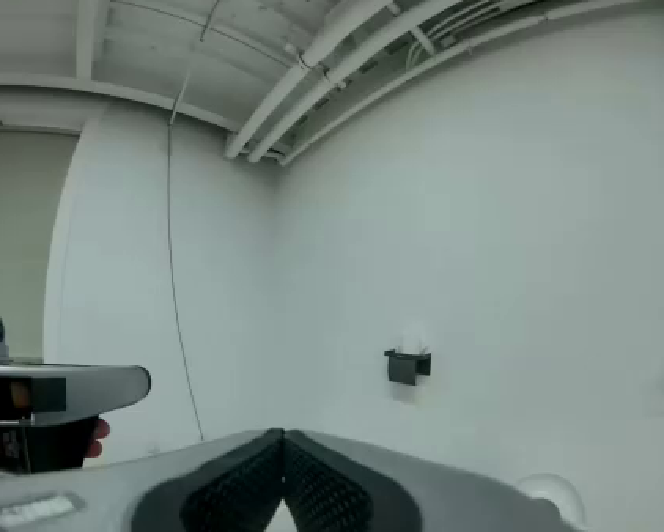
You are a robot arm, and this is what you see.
Operator: How far away does the holder seen at (406, 364) sit from the point where this was shot, in cm?
Robot: about 95 cm
Operator: How far away does the spot at (164, 153) sit from the point where this was shot, in cm?
Robot: about 144 cm
Operator: How far away does the spot at (250, 241) sit from the point where this was shot, in cm?
Robot: about 180 cm
Operator: How far away does the spot at (350, 233) sit from the point where this was shot, in cm?
Robot: about 145 cm
